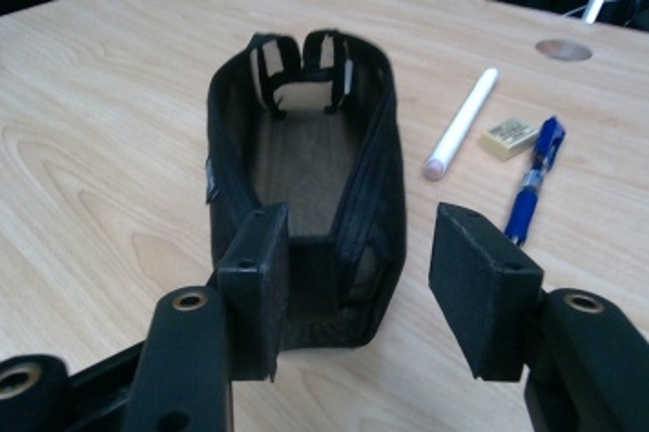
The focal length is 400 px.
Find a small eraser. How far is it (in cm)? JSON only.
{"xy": [509, 139], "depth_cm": 26.1}
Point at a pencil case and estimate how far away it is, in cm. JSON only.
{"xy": [305, 150], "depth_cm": 27.5}
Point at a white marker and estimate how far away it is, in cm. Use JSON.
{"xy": [447, 148], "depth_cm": 25.7}
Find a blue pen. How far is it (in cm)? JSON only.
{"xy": [551, 132], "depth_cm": 26.8}
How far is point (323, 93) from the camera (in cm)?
30.0
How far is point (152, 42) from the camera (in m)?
0.408
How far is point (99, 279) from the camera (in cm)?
20.6
